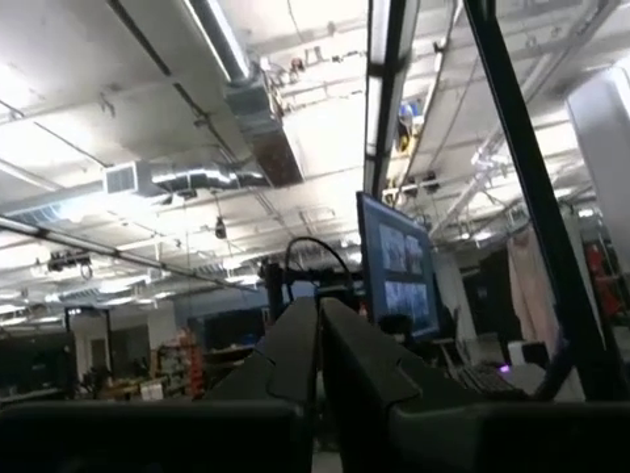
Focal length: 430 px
Operator: Who is nearer to the camera, point (453,184) or point (620,61)?
(A) point (620,61)
(B) point (453,184)
Robot: (A)
Operator: What's the depth of point (57,305) in this frame?
(A) 15.7 feet
(B) 9.7 feet
Robot: (A)
Operator: which is deeper point (246,377) or point (558,309)
(A) point (558,309)
(B) point (246,377)
Robot: (A)
Operator: Does point (222,233) lie beyond 40 feet of the camera?
(A) No
(B) Yes
Robot: (A)
